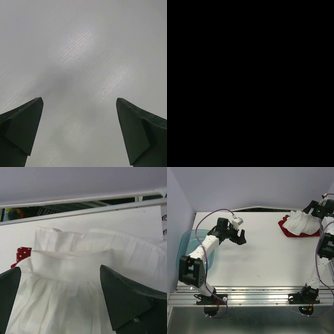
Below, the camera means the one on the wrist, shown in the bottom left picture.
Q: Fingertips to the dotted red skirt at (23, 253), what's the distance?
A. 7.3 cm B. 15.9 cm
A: B
